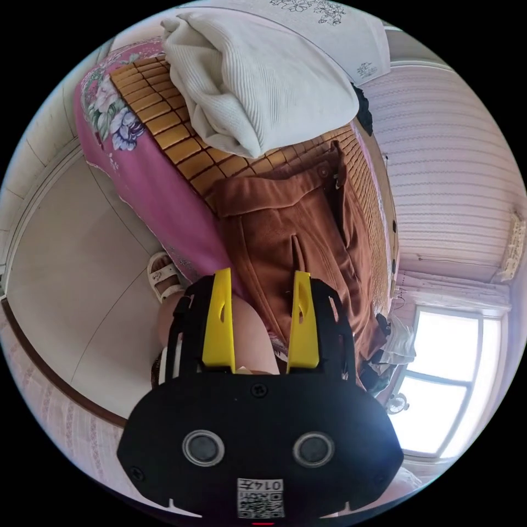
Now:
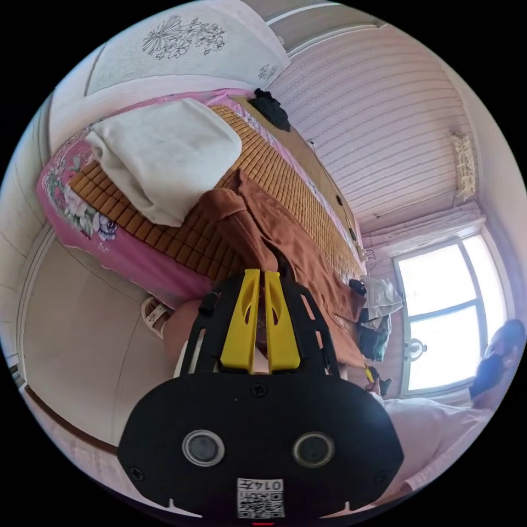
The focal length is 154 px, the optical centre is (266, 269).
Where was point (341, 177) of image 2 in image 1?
[402, 203]
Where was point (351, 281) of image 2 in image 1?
[378, 315]
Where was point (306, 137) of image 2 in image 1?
[382, 149]
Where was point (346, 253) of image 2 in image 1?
[384, 284]
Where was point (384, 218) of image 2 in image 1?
[425, 263]
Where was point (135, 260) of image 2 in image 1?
[151, 194]
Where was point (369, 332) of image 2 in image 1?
[371, 374]
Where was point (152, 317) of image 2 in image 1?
[157, 275]
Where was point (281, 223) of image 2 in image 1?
[357, 224]
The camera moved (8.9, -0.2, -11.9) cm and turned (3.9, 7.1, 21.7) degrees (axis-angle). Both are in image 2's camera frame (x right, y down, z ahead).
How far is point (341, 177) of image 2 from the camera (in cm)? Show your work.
In image 1: (402, 203)
Lens distortion: too large to triangulate
Depth by eye ≈ 170.4 cm
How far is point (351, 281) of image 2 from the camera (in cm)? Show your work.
In image 1: (378, 315)
Lens distortion: too large to triangulate
Depth by eye ≈ 106.2 cm
